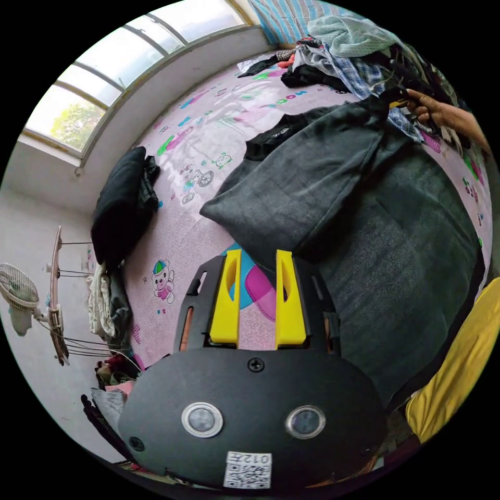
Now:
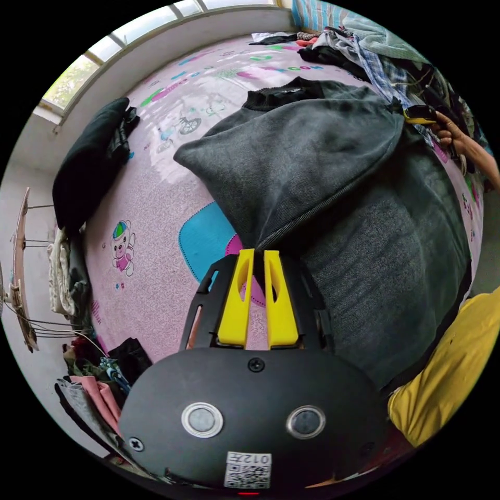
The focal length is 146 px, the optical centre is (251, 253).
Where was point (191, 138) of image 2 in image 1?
[210, 193]
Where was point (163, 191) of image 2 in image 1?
[193, 237]
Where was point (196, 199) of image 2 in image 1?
[220, 243]
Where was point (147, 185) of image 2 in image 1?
[179, 231]
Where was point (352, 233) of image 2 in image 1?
[343, 256]
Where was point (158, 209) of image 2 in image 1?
[191, 251]
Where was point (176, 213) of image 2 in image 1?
[206, 254]
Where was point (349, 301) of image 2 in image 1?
[347, 313]
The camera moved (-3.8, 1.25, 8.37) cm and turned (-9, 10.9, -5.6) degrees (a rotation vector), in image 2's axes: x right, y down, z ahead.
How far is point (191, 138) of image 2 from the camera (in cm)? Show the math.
Match in image 1: (210, 193)
Lens distortion: too large to triangulate
Depth ~ 29.8 cm
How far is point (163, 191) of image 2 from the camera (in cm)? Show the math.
Match in image 1: (193, 237)
Lens distortion: too large to triangulate
Depth ~ 29.9 cm
